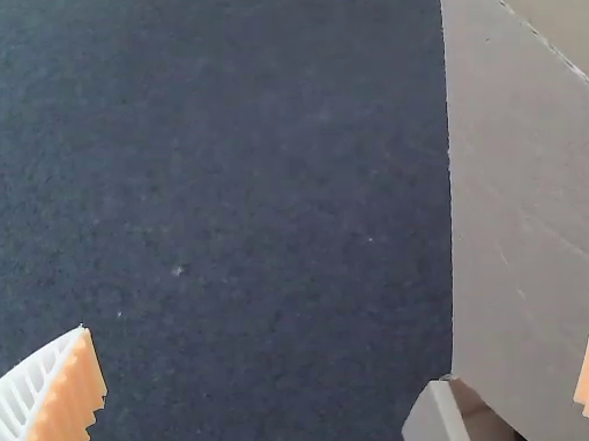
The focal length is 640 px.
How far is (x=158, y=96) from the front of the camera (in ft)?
1.191

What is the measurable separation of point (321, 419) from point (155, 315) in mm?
92

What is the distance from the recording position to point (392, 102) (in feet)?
1.164

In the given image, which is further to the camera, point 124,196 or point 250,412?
point 124,196

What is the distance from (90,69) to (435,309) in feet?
0.846

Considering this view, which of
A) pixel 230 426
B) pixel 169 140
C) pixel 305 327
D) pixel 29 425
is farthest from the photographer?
pixel 169 140

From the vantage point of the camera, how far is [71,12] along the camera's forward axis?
41.1 centimetres

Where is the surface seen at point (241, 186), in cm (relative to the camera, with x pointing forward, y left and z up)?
(32.9, 2.7, 1.8)

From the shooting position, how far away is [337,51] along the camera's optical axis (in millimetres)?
377

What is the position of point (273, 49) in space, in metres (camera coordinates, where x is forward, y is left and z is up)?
(0.379, 0.014, 0.105)

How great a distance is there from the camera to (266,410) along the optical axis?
0.270m

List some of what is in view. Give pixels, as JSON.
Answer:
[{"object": "lid", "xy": [536, 276]}]

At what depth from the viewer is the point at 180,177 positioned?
333mm

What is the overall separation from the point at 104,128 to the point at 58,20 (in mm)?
125

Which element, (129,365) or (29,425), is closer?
(29,425)

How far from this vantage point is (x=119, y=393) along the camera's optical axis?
27.5 centimetres

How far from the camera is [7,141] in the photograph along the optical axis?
353 millimetres

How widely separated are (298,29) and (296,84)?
0.049m
